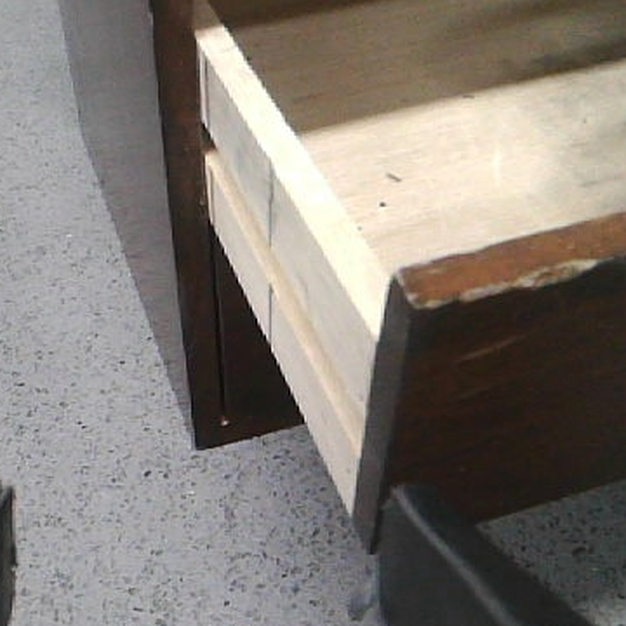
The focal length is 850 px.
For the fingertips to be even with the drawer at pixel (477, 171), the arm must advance 17.8 centimetres.
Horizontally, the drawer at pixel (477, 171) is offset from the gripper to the right.
